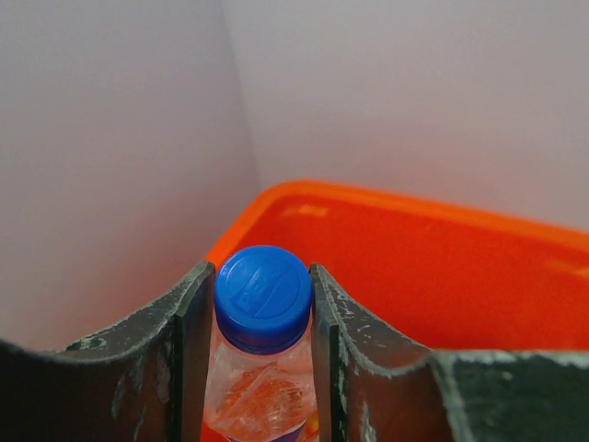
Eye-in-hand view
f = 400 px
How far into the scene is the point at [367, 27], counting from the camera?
14.6 inches
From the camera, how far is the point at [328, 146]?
18.7 inches
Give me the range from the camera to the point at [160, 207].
15.8 inches
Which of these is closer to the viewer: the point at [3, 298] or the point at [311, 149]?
the point at [3, 298]
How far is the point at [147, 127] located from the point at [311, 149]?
7.9 inches
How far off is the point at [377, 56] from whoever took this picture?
15.1 inches
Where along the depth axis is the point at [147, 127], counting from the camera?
14.3 inches
